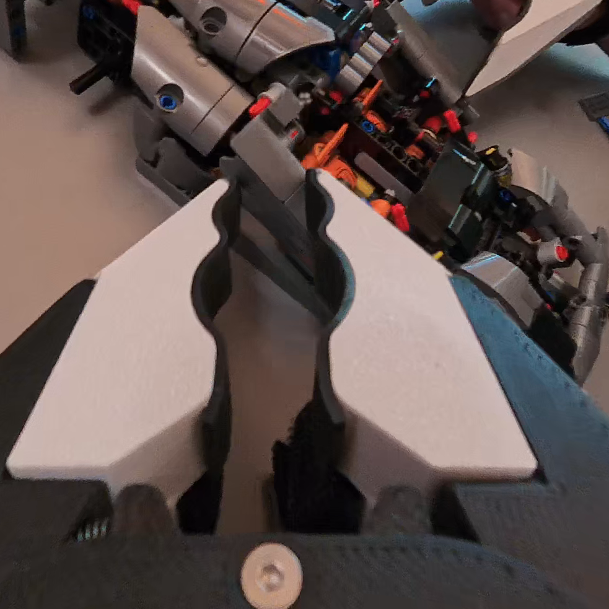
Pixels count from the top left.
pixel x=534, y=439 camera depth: 7 centimeters.
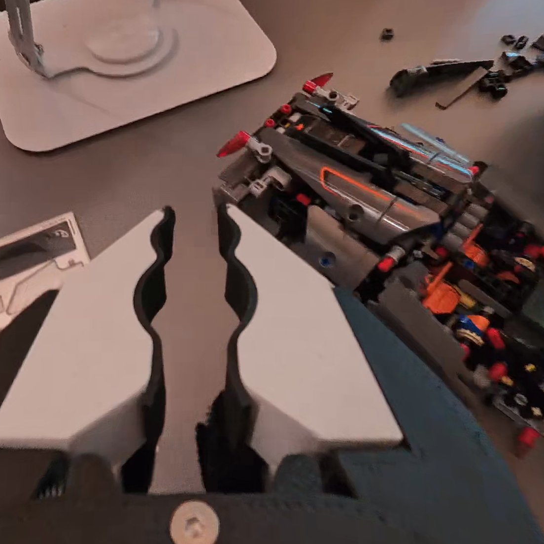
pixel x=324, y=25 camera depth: 35 centimeters.
